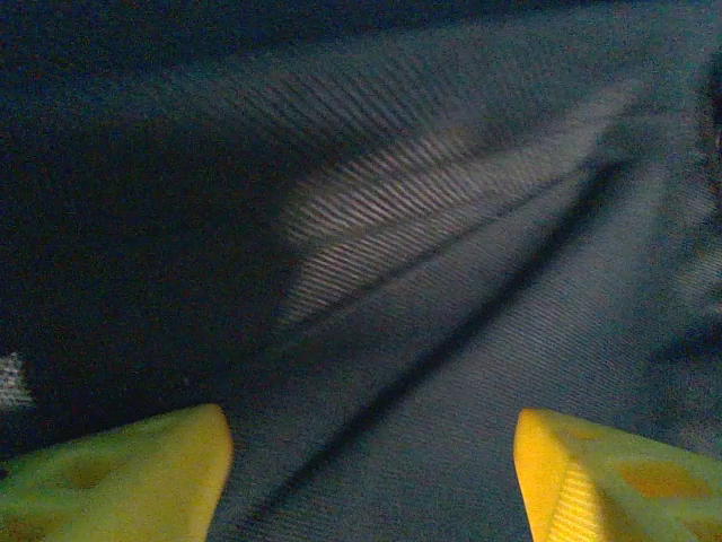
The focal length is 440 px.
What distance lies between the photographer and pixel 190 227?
0.246ft

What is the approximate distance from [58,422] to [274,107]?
6.3 cm

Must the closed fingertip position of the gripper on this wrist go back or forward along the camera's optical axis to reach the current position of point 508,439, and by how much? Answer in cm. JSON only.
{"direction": "forward", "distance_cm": 3.1}

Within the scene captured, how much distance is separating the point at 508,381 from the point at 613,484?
62 millimetres

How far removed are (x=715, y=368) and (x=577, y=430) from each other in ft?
0.427

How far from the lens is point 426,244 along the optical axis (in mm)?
103

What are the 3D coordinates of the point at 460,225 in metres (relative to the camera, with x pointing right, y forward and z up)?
(0.024, 0.106, 0.011)

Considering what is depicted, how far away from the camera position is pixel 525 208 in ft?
0.384

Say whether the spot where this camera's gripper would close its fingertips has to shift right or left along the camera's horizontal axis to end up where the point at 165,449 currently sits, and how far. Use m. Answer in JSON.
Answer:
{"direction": "left", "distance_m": 0.033}

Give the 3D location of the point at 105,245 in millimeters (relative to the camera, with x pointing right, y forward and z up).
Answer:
(-41, 69, 4)

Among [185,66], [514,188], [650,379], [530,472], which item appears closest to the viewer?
[185,66]

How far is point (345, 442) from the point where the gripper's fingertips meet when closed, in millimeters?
10

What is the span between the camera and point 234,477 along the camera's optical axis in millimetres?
87

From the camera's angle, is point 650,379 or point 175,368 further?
point 650,379

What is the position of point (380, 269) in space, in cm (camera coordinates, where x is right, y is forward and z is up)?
(0.4, 9.8, 0.0)

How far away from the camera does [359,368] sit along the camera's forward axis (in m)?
0.100

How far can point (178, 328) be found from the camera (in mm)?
79

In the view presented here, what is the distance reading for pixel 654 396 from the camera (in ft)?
0.514

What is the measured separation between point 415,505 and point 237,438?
0.052 metres

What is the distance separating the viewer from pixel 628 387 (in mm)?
152

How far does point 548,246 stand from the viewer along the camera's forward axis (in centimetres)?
12.7

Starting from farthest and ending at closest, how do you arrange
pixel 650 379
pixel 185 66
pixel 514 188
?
pixel 650 379
pixel 514 188
pixel 185 66

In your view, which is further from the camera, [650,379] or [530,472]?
[650,379]

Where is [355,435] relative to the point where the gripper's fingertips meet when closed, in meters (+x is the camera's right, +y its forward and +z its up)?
(-0.002, 0.009, -0.004)

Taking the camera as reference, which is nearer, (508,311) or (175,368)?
(175,368)

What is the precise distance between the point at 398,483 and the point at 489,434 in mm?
30

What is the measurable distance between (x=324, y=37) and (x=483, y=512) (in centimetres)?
12.1
